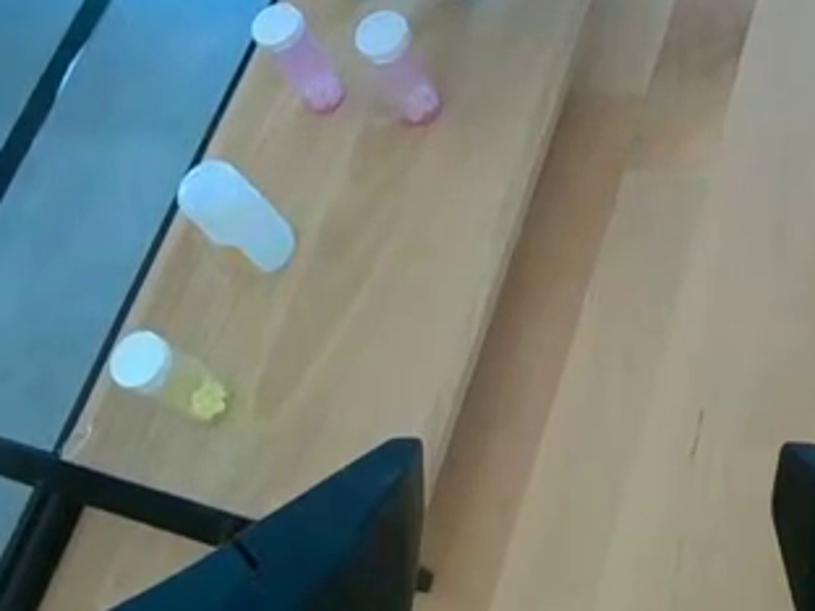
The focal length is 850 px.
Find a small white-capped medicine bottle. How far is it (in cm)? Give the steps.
Position in the image: (380, 32)
Endpoints: (371, 14), (425, 122)
Size in pixels = √((425 − 371)² + (122 − 14)²) = 121 px
Actual size ≈ 6.3 cm
Depth = focal length × actual size / size in pixels = 850 × 6.3 / 121 = 44.3 cm
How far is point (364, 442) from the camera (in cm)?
40.1
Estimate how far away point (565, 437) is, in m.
0.43
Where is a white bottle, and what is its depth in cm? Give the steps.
Position in the image: (231, 212)
Endpoints: (191, 171), (283, 263)
Size in pixels = √((283 − 191)² + (263 − 171)²) = 130 px
Actual size ≈ 6.7 cm
Depth = focal length × actual size / size in pixels = 850 × 6.7 / 130 = 43.8 cm
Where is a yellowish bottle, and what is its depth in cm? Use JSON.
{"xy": [160, 372], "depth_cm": 37.0}
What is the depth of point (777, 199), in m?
0.45
